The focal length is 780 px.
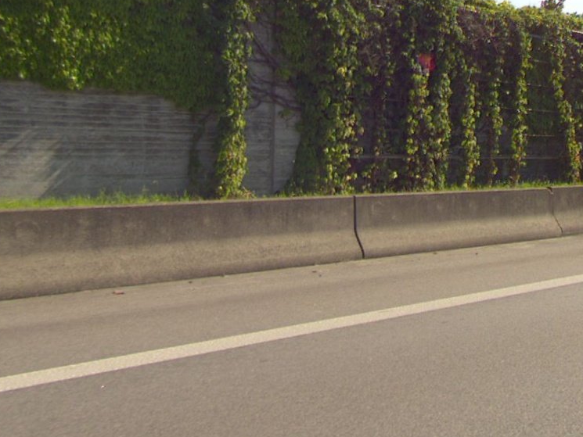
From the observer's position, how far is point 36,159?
32.9ft

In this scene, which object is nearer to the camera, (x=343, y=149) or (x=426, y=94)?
(x=343, y=149)

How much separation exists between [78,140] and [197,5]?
259 cm

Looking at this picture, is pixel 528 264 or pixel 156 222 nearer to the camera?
pixel 156 222

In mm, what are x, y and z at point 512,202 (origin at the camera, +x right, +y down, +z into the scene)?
(3769, -259, 13112)

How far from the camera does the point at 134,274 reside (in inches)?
338

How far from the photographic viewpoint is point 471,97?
14.6 metres

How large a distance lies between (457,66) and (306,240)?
6139mm

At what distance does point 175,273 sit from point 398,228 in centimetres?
381

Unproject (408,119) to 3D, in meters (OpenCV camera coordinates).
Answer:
(2.10, -1.71, 13.76)

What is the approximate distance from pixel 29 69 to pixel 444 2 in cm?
752

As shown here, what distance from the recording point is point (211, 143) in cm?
1153

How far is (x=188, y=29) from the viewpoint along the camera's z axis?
36.5ft

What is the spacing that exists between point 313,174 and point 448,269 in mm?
3425

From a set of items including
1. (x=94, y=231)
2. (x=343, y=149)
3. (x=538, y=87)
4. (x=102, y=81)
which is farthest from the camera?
(x=538, y=87)

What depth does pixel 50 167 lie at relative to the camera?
33.3ft

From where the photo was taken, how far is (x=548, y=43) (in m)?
16.8

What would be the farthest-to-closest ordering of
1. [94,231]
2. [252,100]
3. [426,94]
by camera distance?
1. [426,94]
2. [252,100]
3. [94,231]

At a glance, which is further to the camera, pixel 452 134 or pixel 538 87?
pixel 538 87

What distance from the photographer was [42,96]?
32.7ft

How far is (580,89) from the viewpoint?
17.3 m

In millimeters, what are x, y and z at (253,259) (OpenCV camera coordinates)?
(-459, 478, 9626)

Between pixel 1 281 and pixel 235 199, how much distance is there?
4.22 metres
